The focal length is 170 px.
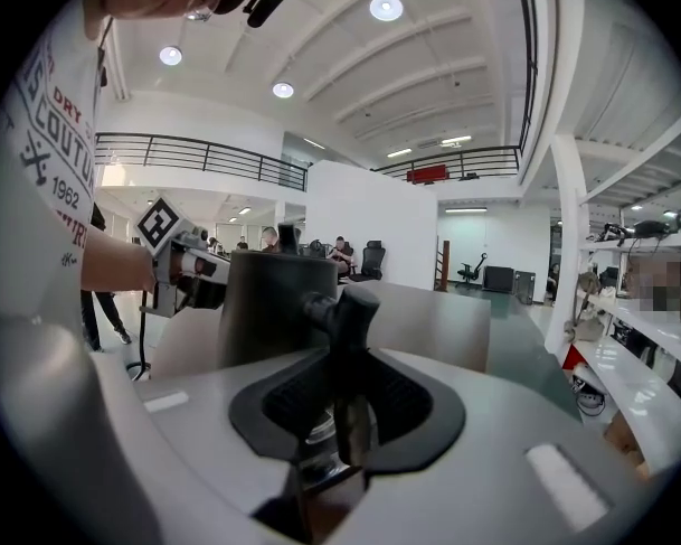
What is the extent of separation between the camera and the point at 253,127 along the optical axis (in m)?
3.563

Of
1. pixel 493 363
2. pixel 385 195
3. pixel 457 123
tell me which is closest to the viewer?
pixel 493 363

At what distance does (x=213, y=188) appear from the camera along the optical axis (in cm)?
313.5

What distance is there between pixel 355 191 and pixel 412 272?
2100 mm

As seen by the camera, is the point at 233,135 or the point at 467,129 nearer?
the point at 233,135

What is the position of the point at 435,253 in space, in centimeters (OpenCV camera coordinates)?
(154.1, -30.5, 250.1)

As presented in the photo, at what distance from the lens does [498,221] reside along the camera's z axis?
10.471 feet

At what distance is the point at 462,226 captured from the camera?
154.06 inches

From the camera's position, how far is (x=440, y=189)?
3.428 m

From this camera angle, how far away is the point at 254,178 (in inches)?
150.55

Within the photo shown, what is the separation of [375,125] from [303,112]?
264.9 centimetres

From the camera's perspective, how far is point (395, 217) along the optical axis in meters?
2.892

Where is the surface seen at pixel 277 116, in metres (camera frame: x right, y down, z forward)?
(-1.968, -4.664, 3.872)

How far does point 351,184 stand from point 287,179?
2.411 metres

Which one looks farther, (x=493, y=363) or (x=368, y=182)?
(x=368, y=182)

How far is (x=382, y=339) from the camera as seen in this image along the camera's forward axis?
0.405 m

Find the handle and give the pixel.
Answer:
(347, 310)

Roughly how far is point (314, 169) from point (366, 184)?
6.557ft
